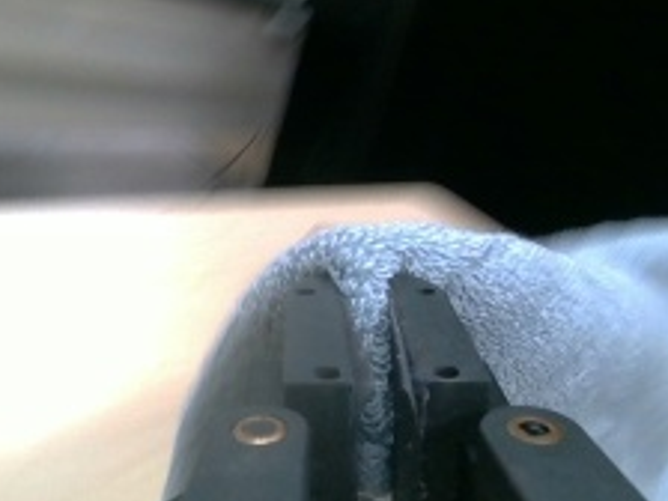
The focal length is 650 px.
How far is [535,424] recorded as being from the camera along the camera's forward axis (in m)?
0.072

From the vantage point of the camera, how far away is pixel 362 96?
1.621m

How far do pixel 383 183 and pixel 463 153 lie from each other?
250mm

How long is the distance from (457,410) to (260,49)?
76.14 inches

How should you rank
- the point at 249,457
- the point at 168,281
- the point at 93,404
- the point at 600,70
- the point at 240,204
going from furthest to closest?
the point at 600,70, the point at 240,204, the point at 168,281, the point at 93,404, the point at 249,457

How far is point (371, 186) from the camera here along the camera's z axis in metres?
1.759

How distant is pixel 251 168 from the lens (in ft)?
7.052

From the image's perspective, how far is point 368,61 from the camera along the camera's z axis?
5.146 feet

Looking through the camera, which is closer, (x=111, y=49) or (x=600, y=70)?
(x=600, y=70)

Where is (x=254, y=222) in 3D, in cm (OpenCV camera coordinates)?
(-6.1, -2.1, 49.7)

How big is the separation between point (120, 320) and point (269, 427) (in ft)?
0.984

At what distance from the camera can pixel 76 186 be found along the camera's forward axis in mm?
1752

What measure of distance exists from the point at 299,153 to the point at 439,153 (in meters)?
0.352

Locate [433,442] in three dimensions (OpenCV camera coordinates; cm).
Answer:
(1.2, 2.4, 7.9)

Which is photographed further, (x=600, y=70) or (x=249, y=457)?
(x=600, y=70)

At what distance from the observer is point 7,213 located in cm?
39.4

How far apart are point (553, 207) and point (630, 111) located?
236 mm

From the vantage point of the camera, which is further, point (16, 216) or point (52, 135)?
point (52, 135)

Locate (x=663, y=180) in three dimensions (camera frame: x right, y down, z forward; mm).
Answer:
(615, -129, 1254)

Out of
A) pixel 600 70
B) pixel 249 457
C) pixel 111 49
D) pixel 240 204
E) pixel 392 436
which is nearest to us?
pixel 249 457

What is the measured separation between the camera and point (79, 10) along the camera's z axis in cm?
148.0

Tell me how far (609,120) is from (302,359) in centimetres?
137.8

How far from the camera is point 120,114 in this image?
5.660 ft
